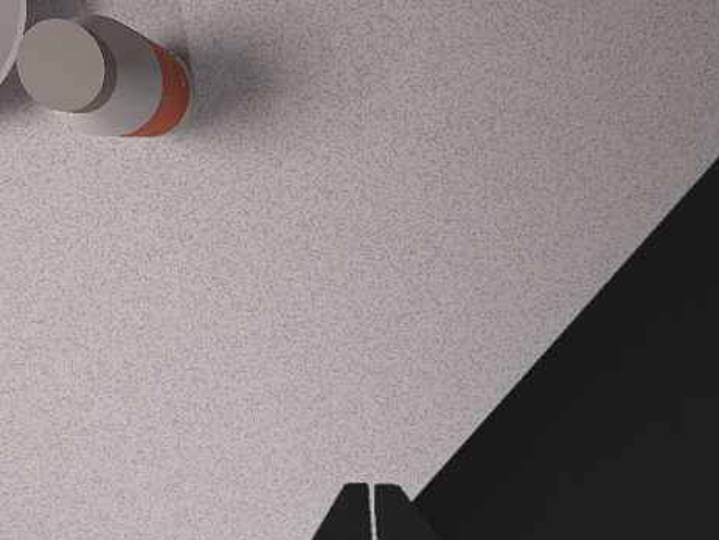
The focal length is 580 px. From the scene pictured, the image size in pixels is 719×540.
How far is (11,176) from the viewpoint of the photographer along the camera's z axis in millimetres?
307

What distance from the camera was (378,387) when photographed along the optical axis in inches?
13.65

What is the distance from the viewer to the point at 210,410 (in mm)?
343

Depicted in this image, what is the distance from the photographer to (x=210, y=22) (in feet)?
0.977

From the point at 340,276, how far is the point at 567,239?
0.129 m

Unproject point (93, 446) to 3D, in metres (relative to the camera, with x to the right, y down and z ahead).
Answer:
(-0.162, 0.108, 0.343)

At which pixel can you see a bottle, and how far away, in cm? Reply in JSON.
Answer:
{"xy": [106, 78], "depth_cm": 19.9}

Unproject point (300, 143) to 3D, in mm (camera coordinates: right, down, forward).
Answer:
(-32, -68, 314)

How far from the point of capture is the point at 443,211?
1.072 ft

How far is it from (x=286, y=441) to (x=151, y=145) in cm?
19.0

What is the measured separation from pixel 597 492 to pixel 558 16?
1.542 feet

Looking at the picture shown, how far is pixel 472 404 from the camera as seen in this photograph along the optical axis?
1.158 ft

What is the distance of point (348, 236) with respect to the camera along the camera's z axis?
32.6 cm

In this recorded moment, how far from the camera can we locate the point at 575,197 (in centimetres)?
33.0
